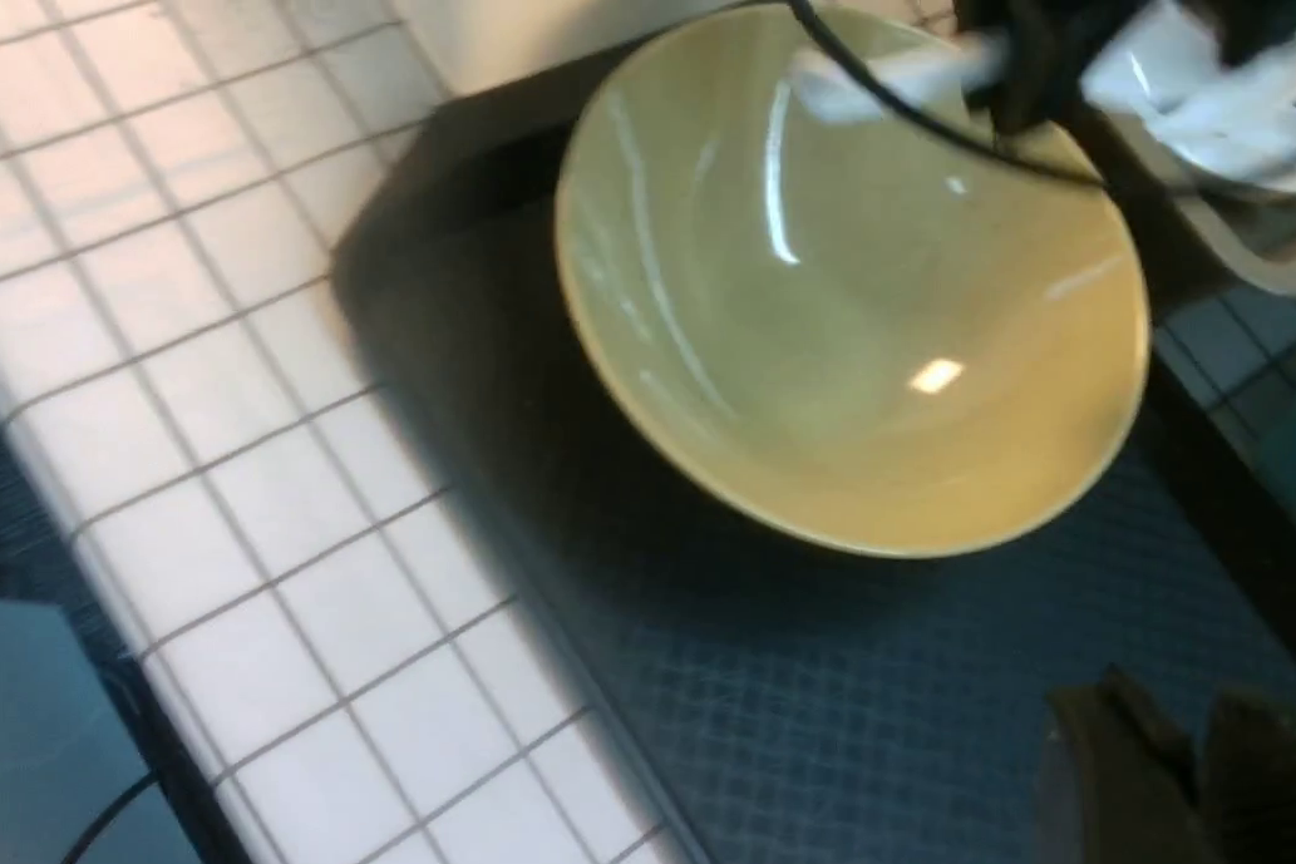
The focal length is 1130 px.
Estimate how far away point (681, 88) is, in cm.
41.6
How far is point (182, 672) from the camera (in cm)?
36.5
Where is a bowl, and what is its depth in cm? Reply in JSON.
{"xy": [846, 326], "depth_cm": 46.2}
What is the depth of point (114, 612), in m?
0.367
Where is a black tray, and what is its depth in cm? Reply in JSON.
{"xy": [870, 701], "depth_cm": 42.1}
